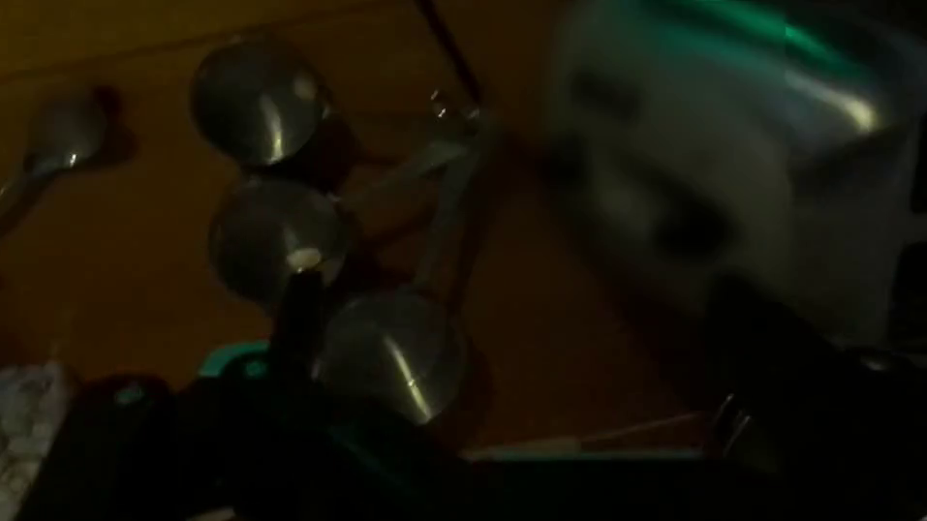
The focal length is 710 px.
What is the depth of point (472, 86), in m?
0.376
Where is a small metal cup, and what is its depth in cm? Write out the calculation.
Location: (278, 233)
Edges: (214, 216), (340, 268)
Size in pixels = √((340 - 214)² + (268 - 216)²) = 136 px
Real size ≈ 7.2 cm
Distance from the camera = focal length · real size / size in pixels = 710 · 7.2 / 136 = 37.6 cm
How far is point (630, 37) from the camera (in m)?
0.289
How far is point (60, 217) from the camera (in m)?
0.378
